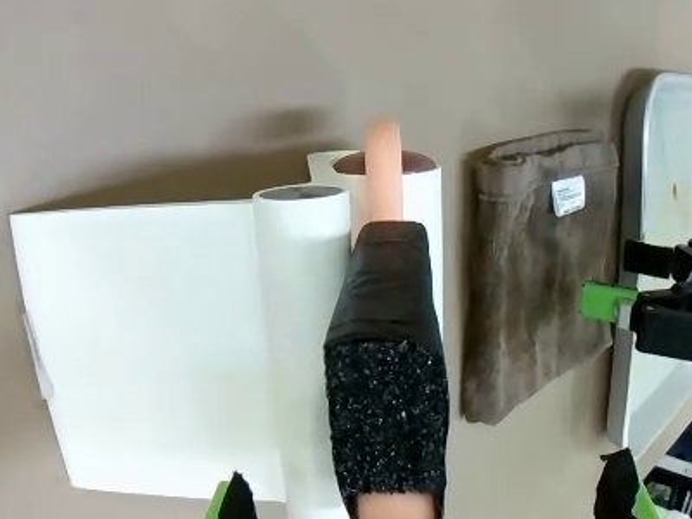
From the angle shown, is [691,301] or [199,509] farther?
[691,301]

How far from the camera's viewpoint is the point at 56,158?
194 mm

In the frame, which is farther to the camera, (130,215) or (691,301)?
(691,301)

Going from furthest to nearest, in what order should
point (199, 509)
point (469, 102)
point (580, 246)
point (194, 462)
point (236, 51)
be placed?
point (580, 246), point (469, 102), point (199, 509), point (236, 51), point (194, 462)

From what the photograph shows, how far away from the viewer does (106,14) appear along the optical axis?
196mm

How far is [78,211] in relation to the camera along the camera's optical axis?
0.181 meters

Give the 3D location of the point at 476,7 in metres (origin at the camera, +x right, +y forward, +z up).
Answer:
(0.071, 0.322, 0.139)

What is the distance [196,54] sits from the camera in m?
0.222

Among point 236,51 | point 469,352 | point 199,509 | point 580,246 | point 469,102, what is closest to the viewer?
point 236,51

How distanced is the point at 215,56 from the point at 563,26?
261 millimetres

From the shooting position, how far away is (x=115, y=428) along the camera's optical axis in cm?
20.0

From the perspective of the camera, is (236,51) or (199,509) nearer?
(236,51)

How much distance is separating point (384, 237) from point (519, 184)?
202 millimetres

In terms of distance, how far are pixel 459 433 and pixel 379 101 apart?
8.26 inches

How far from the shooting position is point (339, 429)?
10.8 cm

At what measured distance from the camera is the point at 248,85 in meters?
0.239

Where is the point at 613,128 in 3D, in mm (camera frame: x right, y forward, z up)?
(207, 453, 103)

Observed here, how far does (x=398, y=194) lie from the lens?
21.0 centimetres

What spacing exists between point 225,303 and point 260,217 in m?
0.034

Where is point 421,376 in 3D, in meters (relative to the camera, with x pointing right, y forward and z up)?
(0.013, 0.104, -0.020)

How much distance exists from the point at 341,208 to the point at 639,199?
367 mm

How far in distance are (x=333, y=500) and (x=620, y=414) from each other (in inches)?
16.23

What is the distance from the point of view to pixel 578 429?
503 millimetres
